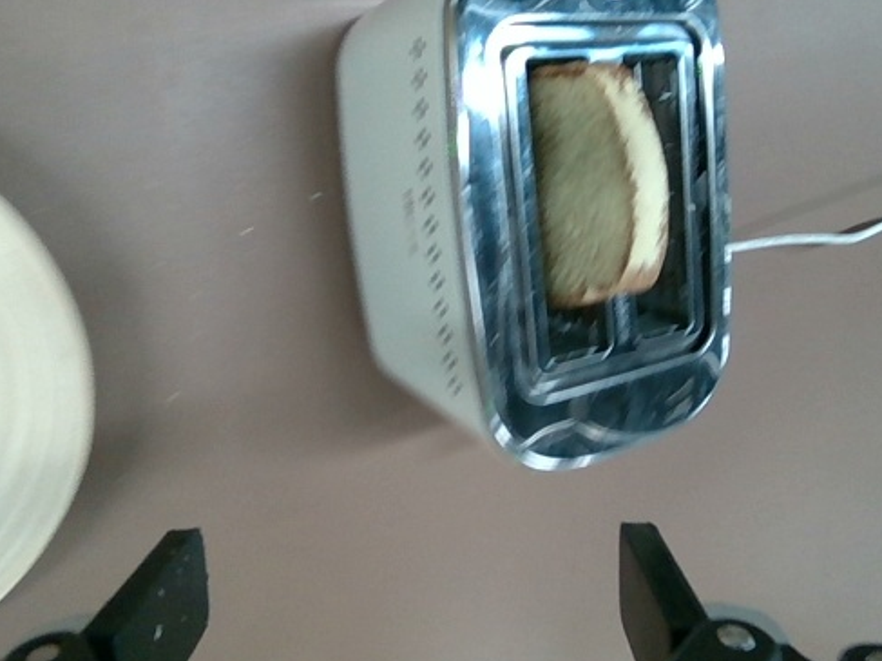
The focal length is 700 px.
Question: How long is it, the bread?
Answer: It measures roughly 9.8 cm.

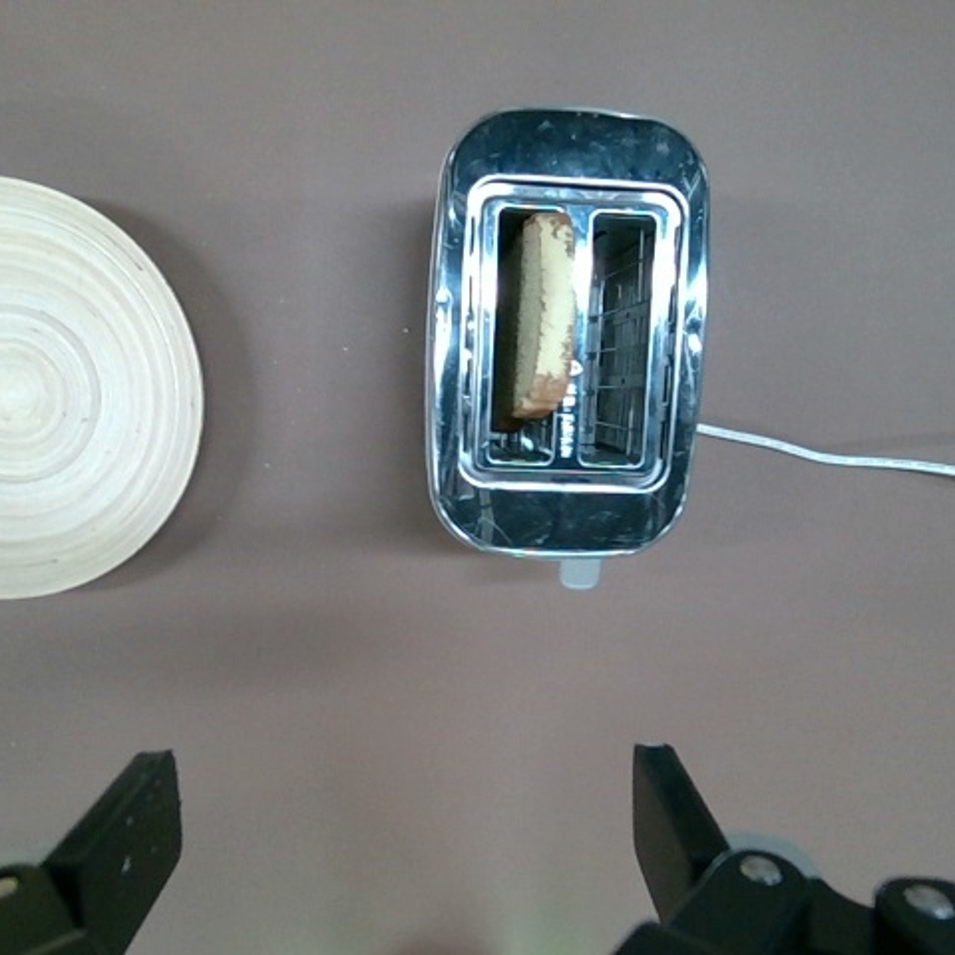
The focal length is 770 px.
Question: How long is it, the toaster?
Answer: It measures roughly 24.4 cm.

